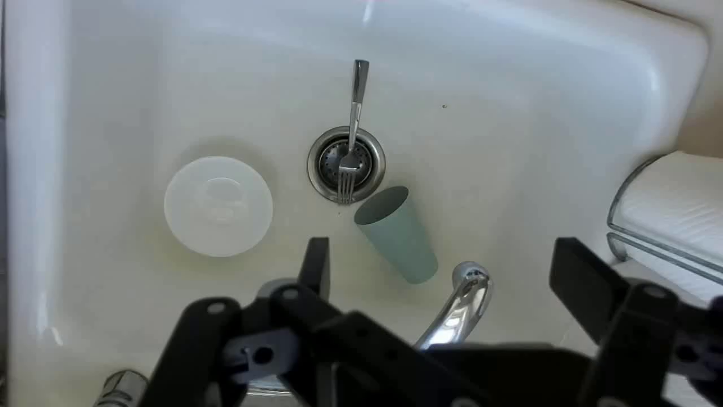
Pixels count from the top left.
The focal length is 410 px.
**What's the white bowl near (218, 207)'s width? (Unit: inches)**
5.6 inches

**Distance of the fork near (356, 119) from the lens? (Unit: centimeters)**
57.6 centimeters

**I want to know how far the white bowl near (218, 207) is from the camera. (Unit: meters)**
0.564 meters

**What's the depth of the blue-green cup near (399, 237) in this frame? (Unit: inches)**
22.5 inches

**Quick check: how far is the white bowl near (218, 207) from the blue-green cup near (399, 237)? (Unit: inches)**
9.8 inches

